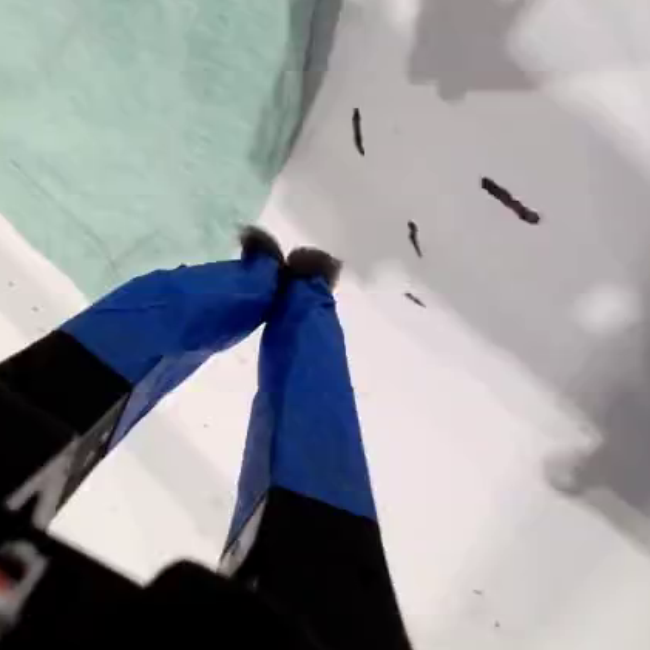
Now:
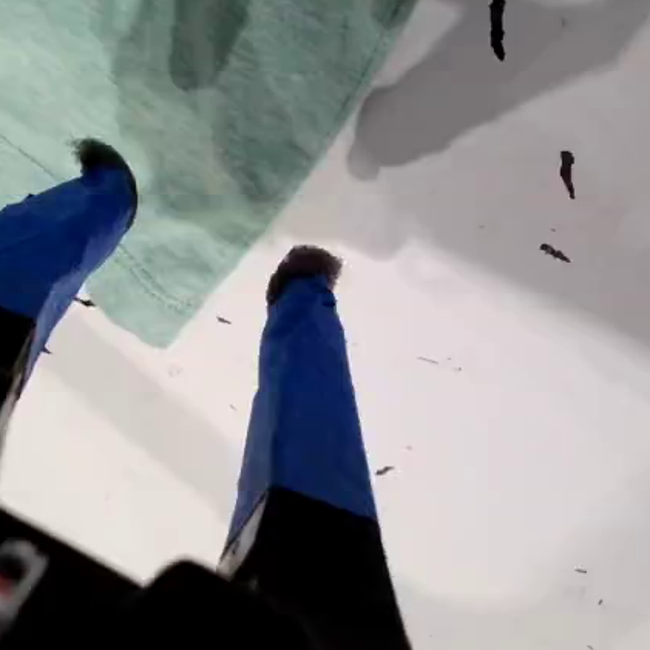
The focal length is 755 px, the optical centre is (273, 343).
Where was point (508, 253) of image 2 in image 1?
[383, 298]
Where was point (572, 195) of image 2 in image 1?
[419, 254]
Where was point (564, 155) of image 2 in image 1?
[410, 225]
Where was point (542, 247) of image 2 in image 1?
[406, 295]
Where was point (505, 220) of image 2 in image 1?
[379, 271]
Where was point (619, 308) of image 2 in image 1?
[463, 344]
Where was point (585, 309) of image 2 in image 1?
[440, 344]
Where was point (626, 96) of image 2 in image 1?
[443, 182]
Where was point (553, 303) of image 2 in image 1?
[418, 339]
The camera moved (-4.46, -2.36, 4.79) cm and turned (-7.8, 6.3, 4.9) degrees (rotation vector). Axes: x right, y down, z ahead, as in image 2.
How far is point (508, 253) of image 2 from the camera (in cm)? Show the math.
Same point in image 1: (383, 298)
Lens distortion: small
Corrected for the turn = (383, 298) rotated by (7.8, -6.3, -4.9) degrees = (292, 188)
Shift in x = 292 - 508 = -216 px
Pixels from centre = 292 - 273 = 19 px
Depth = (focal length * move right - pixels from centre * move ahead) / shift = (755 * (-4.46) - 19 * 4.79) / (-216) = (-3367.3 - 91.01) / (-216) = -3458.31 / (-216) = 16.0 cm
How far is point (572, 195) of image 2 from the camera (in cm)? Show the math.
Same point in image 1: (419, 254)
Lens distortion: small
Corrected for the turn = (419, 254) rotated by (7.8, -6.3, -4.9) degrees = (324, 141)
Shift in x = 324 - 572 = -248 px
Pixels from centre = 324 - 273 = 51 px
Depth = (focal length * move right - pixels from centre * move ahead) / shift = (755 * (-4.46) - 51 * 4.79) / (-248) = (-3367.3 - 244.29) / (-248) = -3611.59 / (-248) = 14.6 cm
